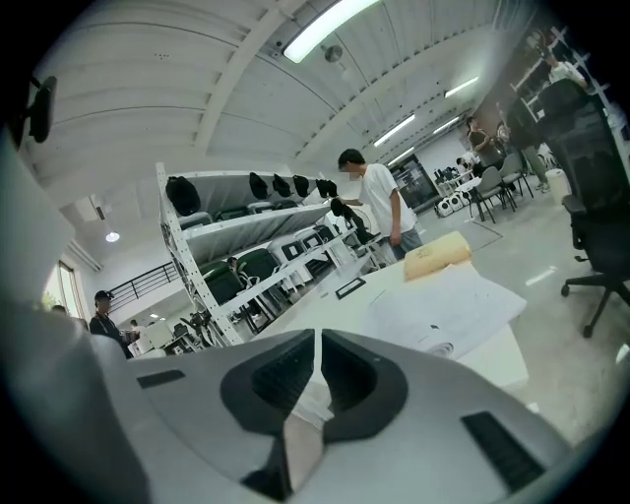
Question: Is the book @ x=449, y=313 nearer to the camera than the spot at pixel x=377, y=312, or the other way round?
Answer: book @ x=449, y=313

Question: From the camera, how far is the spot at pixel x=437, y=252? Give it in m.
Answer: 0.405

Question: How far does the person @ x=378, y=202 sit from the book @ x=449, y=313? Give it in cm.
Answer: 116.1

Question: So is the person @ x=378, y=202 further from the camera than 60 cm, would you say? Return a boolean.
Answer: True

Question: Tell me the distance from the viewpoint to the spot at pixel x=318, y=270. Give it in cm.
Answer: 492.0

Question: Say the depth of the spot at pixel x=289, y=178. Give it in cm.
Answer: 143.6

